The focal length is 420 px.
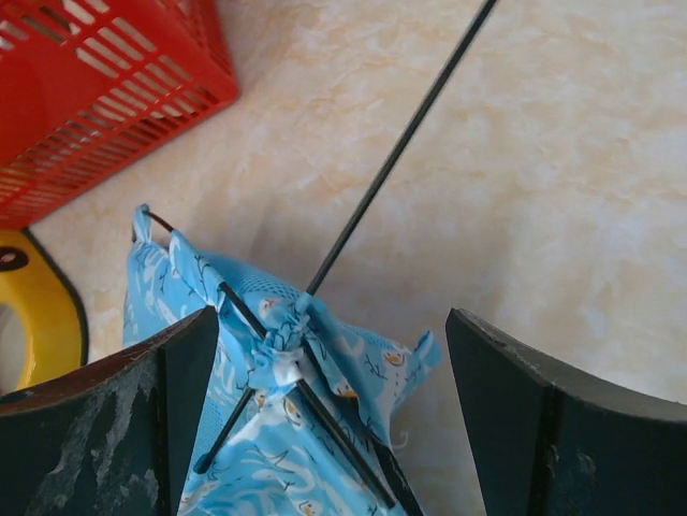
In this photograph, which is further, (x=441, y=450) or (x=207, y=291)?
(x=441, y=450)

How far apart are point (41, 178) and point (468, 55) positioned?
0.471m

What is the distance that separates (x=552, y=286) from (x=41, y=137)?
48.3 cm

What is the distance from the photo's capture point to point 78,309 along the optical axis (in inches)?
19.90

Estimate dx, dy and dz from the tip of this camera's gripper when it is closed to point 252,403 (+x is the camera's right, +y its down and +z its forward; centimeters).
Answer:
(-4.0, 4.8, 5.2)

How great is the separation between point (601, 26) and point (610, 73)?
4.2cm

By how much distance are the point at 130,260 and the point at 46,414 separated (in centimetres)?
28.9

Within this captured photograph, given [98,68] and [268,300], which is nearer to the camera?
[268,300]

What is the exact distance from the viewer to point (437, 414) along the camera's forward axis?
334 mm

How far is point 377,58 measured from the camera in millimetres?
407

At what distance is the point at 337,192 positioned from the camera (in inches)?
15.74

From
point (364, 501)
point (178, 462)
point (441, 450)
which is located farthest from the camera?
point (441, 450)

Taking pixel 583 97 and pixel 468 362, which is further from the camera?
pixel 583 97

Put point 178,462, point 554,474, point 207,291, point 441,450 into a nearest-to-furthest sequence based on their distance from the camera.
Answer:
point 554,474 → point 178,462 → point 207,291 → point 441,450

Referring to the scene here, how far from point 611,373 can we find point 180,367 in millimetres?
300

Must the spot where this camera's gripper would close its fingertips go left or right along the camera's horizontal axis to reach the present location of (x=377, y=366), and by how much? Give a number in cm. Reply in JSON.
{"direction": "right", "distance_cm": 2.1}

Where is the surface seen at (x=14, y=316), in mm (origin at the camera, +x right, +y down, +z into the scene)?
(-434, 73, 549)

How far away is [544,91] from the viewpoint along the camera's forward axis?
34.2 centimetres

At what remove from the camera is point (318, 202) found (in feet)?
1.332

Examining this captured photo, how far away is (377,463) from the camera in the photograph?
0.196 m

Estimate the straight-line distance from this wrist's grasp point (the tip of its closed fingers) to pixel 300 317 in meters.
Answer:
0.037

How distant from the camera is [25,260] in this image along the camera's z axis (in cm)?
52.7

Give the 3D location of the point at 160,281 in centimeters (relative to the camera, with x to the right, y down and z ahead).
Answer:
(-11.6, 1.2, 26.6)

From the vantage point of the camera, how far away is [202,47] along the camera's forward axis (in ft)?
1.296

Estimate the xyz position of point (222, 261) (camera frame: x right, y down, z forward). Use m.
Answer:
(-0.065, 0.000, 0.226)

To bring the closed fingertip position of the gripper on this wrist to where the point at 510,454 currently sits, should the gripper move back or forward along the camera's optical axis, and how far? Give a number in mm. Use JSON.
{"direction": "back", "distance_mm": 52}

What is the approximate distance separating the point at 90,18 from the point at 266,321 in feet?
0.929
